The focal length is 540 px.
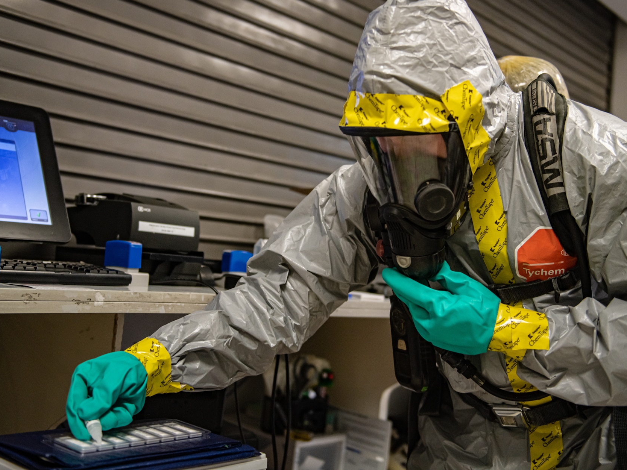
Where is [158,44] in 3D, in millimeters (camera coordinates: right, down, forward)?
(-563, -695, 1958)

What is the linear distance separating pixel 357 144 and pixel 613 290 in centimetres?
58

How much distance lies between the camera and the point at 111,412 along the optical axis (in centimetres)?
90

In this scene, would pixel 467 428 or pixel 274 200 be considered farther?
pixel 274 200

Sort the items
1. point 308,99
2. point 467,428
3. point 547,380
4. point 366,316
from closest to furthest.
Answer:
point 547,380
point 467,428
point 366,316
point 308,99

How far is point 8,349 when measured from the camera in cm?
146

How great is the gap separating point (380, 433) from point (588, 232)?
1118 millimetres

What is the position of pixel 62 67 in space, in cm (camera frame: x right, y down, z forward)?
(-82, -54, 174)

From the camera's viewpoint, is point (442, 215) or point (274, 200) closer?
point (442, 215)

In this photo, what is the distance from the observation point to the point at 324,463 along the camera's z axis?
194 cm

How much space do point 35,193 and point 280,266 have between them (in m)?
0.71

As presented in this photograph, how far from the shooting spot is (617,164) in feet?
3.37

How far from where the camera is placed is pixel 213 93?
212 cm

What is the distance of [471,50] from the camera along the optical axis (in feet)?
3.42

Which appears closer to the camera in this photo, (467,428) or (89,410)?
(89,410)

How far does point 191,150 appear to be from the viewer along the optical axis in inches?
82.0

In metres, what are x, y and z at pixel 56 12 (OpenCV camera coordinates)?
(-0.83, -0.72, 1.72)

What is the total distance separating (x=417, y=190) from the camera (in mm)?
998

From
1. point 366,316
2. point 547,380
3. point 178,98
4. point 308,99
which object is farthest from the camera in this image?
point 308,99

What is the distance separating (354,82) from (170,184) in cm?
117

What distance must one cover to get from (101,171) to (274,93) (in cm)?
84

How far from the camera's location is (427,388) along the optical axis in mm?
1306

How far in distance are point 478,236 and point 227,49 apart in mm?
1441
